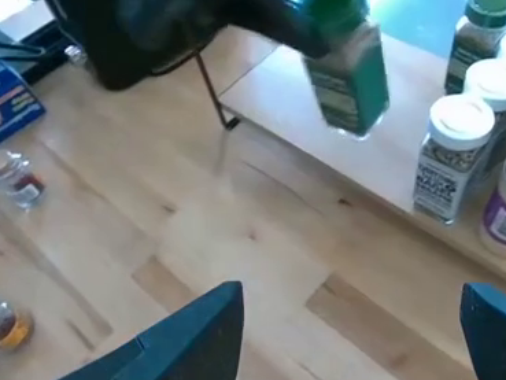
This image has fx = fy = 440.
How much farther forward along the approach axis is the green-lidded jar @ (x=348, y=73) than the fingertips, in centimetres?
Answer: 22 centimetres.
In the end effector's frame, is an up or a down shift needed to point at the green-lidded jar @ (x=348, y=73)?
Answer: Up.
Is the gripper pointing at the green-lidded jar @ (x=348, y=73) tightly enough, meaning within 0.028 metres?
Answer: No.
